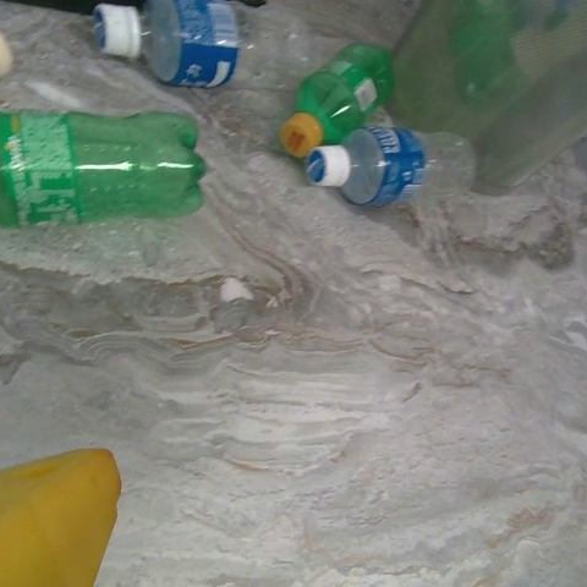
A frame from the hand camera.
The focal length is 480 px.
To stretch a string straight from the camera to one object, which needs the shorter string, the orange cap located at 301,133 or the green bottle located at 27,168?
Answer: the green bottle
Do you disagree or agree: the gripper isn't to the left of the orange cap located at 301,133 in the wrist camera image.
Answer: agree
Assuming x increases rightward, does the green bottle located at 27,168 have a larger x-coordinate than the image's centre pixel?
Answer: no
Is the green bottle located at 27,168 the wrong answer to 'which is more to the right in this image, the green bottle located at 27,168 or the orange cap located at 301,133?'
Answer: yes
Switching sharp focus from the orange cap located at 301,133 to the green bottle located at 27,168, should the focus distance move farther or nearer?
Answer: nearer
